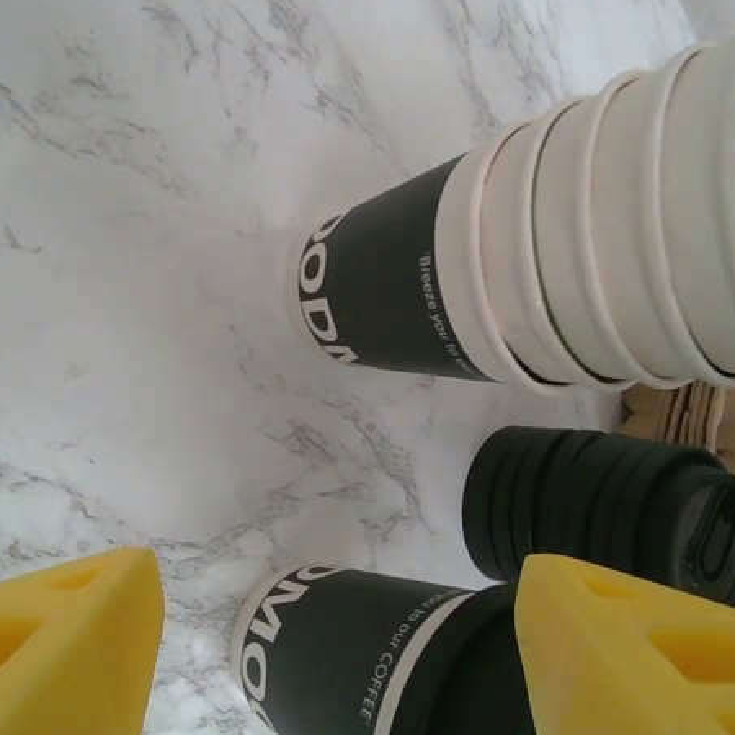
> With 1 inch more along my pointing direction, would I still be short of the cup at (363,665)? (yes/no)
Yes
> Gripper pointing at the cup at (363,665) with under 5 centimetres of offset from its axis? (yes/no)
No
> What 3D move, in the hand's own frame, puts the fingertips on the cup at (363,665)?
Right by 0.6 centimetres, down by 9.2 centimetres, forward by 5.4 centimetres
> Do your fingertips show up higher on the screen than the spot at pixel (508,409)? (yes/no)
No
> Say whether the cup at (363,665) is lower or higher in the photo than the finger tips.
Lower
